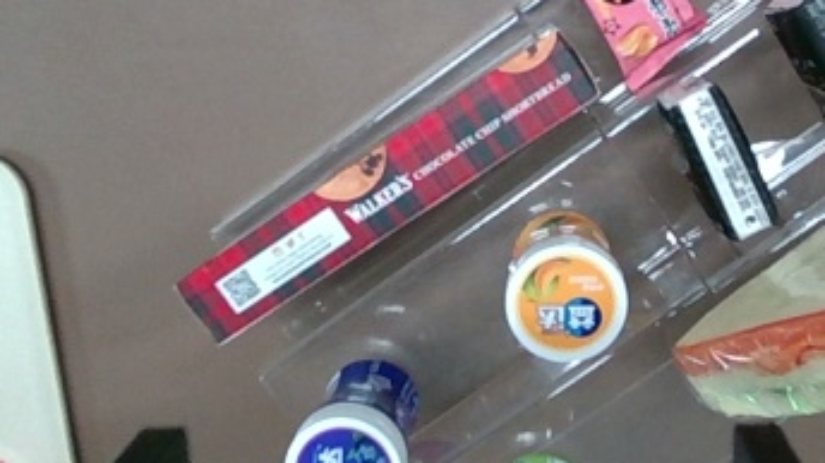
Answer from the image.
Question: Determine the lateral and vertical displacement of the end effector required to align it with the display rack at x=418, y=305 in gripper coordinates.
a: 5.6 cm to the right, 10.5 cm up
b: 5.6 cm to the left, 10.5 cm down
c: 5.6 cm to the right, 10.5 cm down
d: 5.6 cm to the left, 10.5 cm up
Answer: b

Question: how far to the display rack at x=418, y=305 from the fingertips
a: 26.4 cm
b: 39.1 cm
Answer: b

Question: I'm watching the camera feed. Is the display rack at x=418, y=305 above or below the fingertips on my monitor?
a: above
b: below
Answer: a

